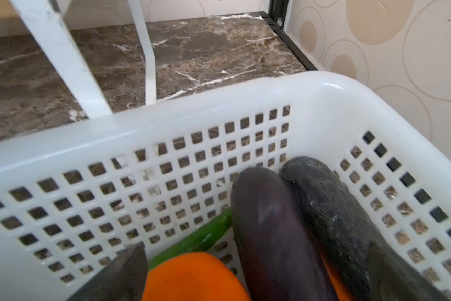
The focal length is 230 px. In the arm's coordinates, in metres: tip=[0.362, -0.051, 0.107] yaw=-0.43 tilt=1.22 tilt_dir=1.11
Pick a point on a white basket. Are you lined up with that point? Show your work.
White basket: at (177, 122)
Going straight down, the gripper lands at: (247, 280)
Error right in the picture ≈ -0.043 m
Error up in the picture ≈ 0.060 m
Picture right, in the arm's axes = (cos(yaw), sin(yaw)) = (cos(-0.43), sin(-0.43)) = (0.909, -0.417)
Picture up, in the arm's axes = (-sin(yaw), cos(yaw)) = (0.417, 0.909)
Move = error right × picture right + error up × picture up = -0.043 × (0.909, -0.417) + 0.060 × (0.417, 0.909) = (-0.014, 0.072) m
Target = tip + move = (0.362, -0.051) + (-0.014, 0.072) = (0.348, 0.021) m
Distance to move = √((-0.014)² + 0.072²) = 0.073 m
Lined up (within 0.02 m)? 0.073 ≥ 0.02, so no
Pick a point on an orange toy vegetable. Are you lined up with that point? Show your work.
Orange toy vegetable: at (194, 290)
Going straight down, the gripper lands at: (247, 280)
Error right in the picture ≈ -0.027 m
Error up in the picture ≈ -0.005 m
Picture right, in the arm's axes = (cos(yaw), sin(yaw)) = (cos(-0.43), sin(-0.43)) = (0.909, -0.417)
Picture up, in the arm's axes = (-sin(yaw), cos(yaw)) = (0.417, 0.909)
Move = error right × picture right + error up × picture up = -0.027 × (0.909, -0.417) + (-0.005) × (0.417, 0.909) = (-0.027, 0.007) m
Target = tip + move = (0.362, -0.051) + (-0.027, 0.007) = (0.335, -0.044) m
Distance to move = √((-0.027)² + 0.007²) = 0.028 m
Lined up (within 0.02 m)? 0.028 ≥ 0.02, so no
